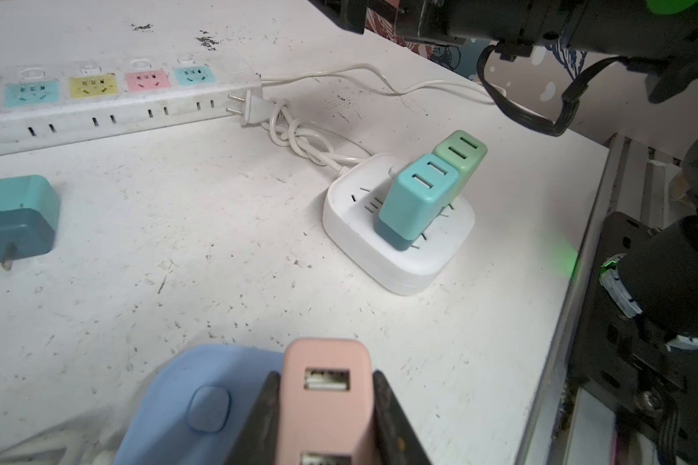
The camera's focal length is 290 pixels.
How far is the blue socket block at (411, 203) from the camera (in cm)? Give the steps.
True size ~ 5.7 cm
Edge pixels: (385, 239), (443, 161)
Size in the image = sqrt((443 - 385)**2 + (239 - 161)**2) = 97 px
Distance = focal length * true size / size in the image = 290 * 5.7 / 97 = 17.0 cm
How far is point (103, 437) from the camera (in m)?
0.14
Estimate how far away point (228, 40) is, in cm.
42.3
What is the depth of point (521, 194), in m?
0.30
